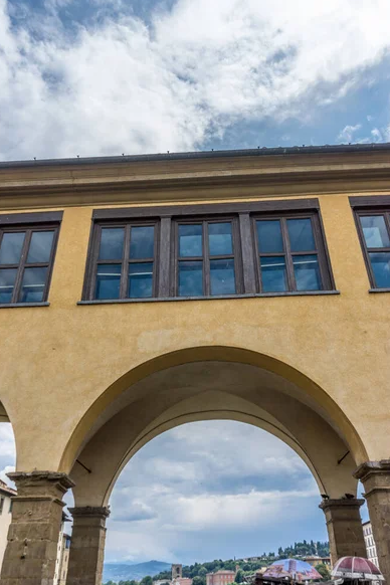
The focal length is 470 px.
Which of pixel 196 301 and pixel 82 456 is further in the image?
pixel 82 456

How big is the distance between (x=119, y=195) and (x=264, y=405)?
5.37 metres

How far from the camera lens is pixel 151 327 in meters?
7.90

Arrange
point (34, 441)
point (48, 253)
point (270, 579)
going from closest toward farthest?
point (34, 441) < point (48, 253) < point (270, 579)

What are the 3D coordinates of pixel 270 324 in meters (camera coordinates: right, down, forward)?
(1.28, 0.53, 7.83)

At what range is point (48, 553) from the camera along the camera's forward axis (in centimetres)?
633

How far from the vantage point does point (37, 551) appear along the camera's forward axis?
6.24m

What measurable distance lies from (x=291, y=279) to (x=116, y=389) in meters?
3.65

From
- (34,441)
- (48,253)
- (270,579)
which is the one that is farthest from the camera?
(270,579)

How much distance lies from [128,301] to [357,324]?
3.93m

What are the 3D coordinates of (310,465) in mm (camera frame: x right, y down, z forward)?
(2578, 3884, 10419)

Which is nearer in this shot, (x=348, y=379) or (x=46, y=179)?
(x=348, y=379)

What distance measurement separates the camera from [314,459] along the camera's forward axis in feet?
33.0

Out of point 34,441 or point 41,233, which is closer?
point 34,441

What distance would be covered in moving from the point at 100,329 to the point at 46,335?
0.91 m

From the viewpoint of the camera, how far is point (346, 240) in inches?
339

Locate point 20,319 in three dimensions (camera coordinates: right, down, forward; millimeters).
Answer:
(-3037, 464, 8094)

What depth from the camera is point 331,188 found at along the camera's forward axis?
9245mm

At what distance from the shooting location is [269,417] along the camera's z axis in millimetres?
10427

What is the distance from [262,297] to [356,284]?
1656 mm

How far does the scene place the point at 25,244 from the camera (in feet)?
29.7

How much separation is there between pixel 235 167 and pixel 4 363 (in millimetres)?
5658

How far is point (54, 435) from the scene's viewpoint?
7003 millimetres
